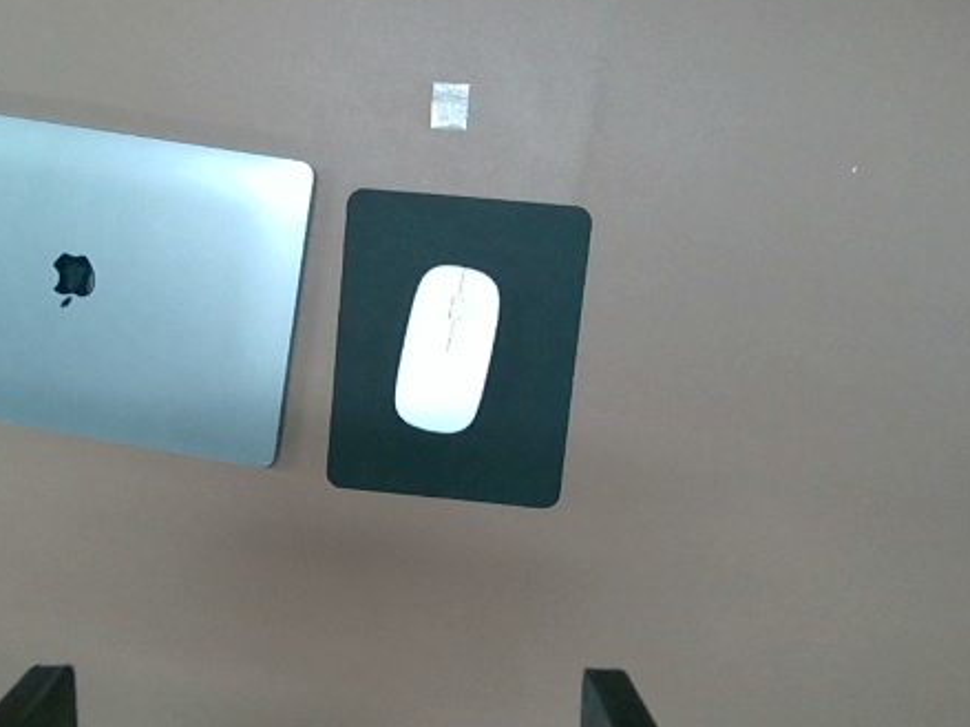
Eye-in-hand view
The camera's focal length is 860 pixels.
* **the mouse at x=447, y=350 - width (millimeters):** 58
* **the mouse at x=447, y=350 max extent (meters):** 0.115
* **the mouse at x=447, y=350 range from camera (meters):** 0.584
